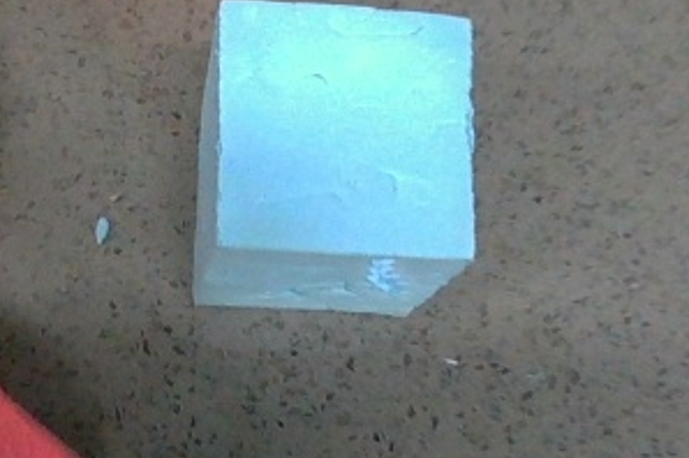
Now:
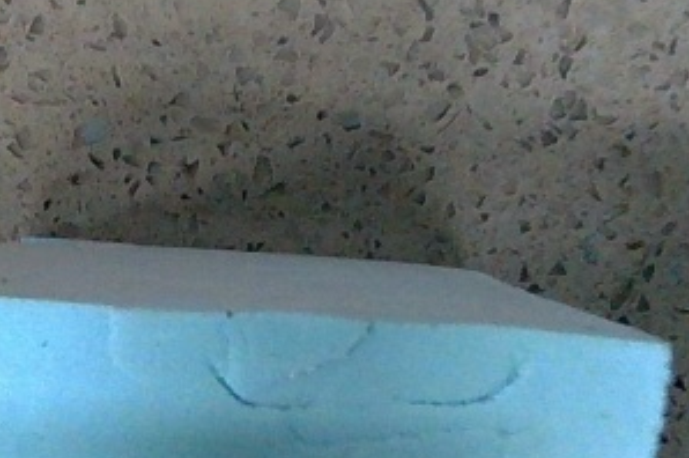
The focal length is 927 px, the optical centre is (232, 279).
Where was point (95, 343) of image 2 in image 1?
[289, 13]
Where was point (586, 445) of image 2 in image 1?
[448, 47]
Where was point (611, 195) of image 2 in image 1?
hidden
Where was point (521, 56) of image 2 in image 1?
hidden
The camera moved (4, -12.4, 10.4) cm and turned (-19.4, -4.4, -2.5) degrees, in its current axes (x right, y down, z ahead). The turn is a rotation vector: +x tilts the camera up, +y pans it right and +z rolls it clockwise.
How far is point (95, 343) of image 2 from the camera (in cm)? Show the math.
Same point in image 1: (289, 13)
Lens distortion: small
Corrected for the turn = (289, 13) rotated by (19.4, 4.4, 2.5) degrees = (400, -379)
Disparity in y = -379 − 343 = -722 px
Pixels from centre = -379 − 279 = -658 px
Depth = (focal length × move down − pixels from centre × move ahead) / disparity = (927 × (-12.4) − (-658) × 10.4) / (-722) = (-11494.8 − (-6843.2)) / (-722) = -4651.6 / (-722) = 6.4 cm
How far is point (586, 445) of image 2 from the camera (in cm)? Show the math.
Same point in image 1: (448, 47)
Lens distortion: small
Corrected for the turn = (448, 47) rotated by (19.4, 4.4, 2.5) degrees = (587, -330)
Disparity in y = -330 − 445 = -775 px
Pixels from centre = -330 − 279 = -609 px
Depth = (focal length × move down − pixels from centre × move ahead) / disparity = (927 × (-12.4) − (-609) × 10.4) / (-775) = (-11494.8 − (-6333.6)) / (-775) = -5161.2 / (-775) = 6.7 cm
